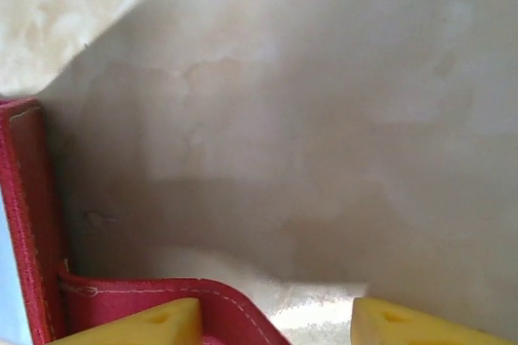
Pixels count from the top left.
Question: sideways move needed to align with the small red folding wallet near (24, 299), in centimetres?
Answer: left by 8.0

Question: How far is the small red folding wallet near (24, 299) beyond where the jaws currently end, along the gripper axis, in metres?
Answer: 0.022

